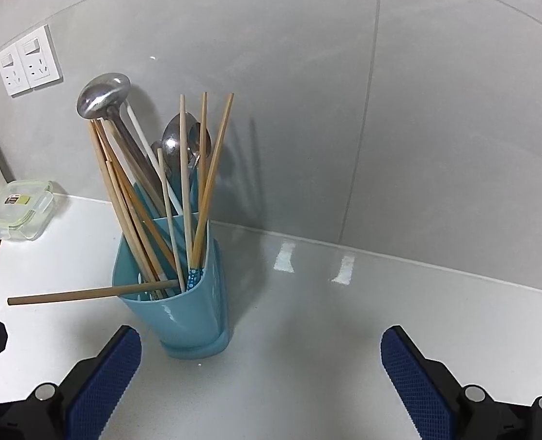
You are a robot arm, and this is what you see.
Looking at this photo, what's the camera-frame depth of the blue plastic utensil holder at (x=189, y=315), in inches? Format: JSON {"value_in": 8.8}
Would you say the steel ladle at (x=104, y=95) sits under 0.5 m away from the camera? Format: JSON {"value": true}
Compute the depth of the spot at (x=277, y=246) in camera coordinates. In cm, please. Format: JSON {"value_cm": 39.9}
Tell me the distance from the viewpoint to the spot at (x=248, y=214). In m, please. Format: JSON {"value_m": 0.403}
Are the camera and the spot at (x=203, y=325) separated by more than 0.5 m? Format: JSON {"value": false}
